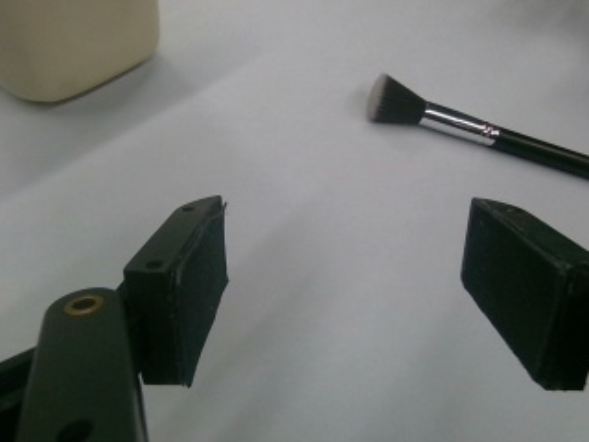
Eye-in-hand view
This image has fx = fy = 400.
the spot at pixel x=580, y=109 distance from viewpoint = 274 millimetres
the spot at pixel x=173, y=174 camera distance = 189 millimetres
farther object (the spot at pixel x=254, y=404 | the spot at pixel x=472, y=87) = the spot at pixel x=472, y=87
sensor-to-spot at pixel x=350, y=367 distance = 157 millimetres
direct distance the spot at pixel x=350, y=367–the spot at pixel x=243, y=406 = 43 millimetres
